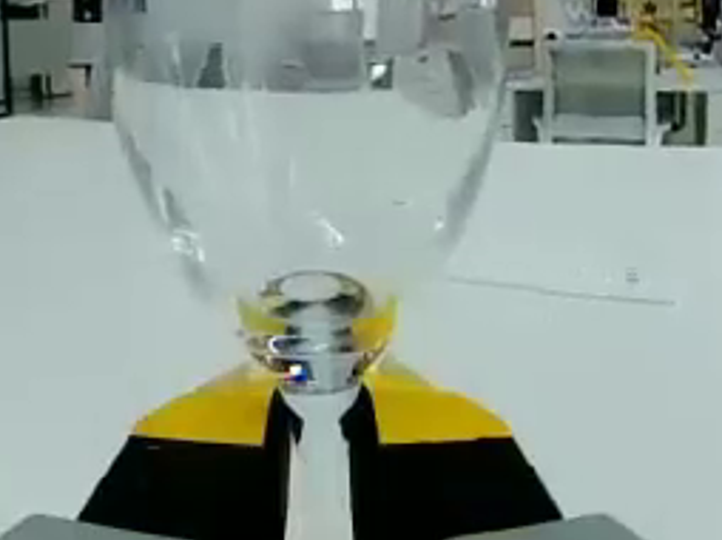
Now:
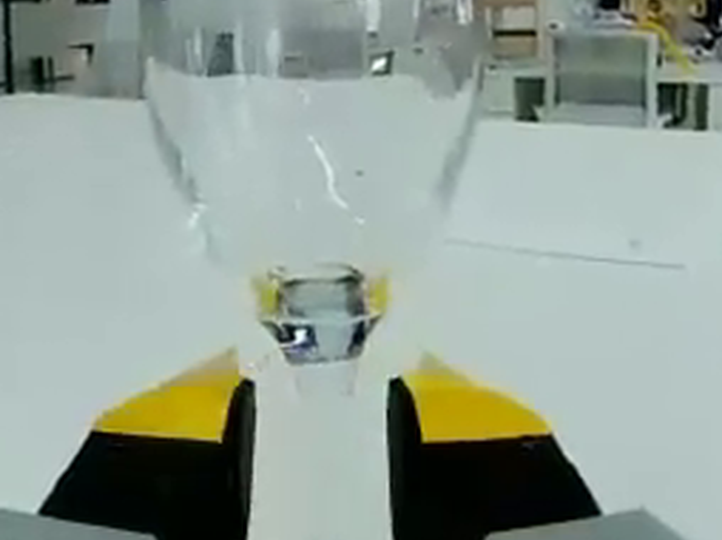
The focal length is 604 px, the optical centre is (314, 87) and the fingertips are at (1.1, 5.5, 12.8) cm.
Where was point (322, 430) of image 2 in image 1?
[319, 463]
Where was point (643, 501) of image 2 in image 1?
[608, 508]
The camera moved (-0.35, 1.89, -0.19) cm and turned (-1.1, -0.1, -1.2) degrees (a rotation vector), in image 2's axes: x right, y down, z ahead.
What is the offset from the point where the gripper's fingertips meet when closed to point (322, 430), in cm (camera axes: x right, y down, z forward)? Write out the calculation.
Match in image 1: (319, 463)
Lens distortion: too large to triangulate
Depth ≈ 22.6 cm
Right of the camera ≈ 0.3 cm
Down from the camera ≈ 14.5 cm
Offset = (right, down, depth) - fingertips = (0.3, 14.5, 22.6) - (1.1, 5.5, 12.8) = (-0.8, 9.0, 9.8) cm
Would the fingertips close on that exact spot? no
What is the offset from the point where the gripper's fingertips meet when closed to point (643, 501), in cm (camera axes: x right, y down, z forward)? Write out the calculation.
Match in image 1: (608, 508)
Lens distortion: too large to triangulate
Depth ≈ 15.4 cm
Right of the camera ≈ 11.8 cm
Down from the camera ≈ 14.8 cm
Offset = (right, down, depth) - fingertips = (11.8, 14.8, 15.4) - (1.1, 5.5, 12.8) = (10.7, 9.3, 2.6) cm
Would the fingertips close on that exact spot? no
